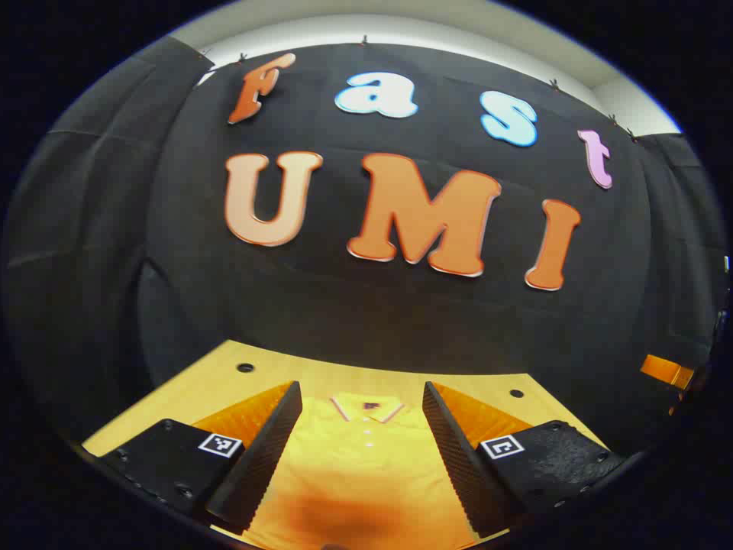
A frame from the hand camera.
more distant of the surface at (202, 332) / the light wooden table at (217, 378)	The surface at (202, 332).
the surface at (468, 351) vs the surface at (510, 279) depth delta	0.090 metres.
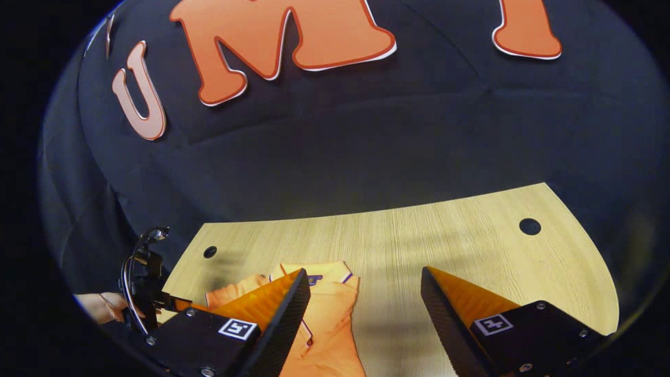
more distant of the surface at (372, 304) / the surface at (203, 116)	The surface at (203, 116).
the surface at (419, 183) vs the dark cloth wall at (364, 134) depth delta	0.072 metres.
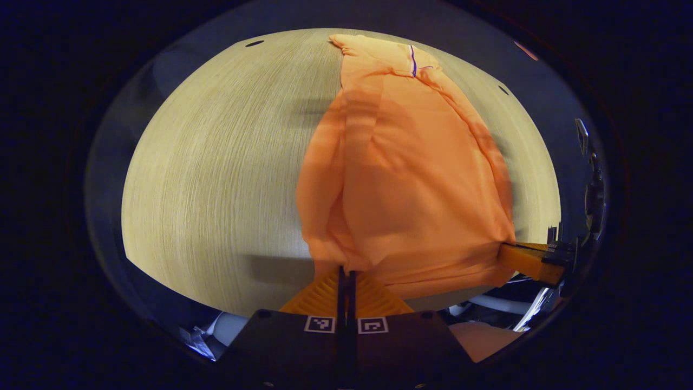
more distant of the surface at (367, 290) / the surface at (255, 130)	The surface at (255, 130).
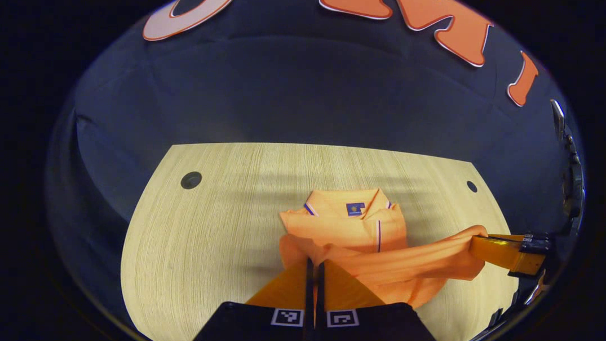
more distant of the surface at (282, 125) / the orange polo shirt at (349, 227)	The surface at (282, 125).
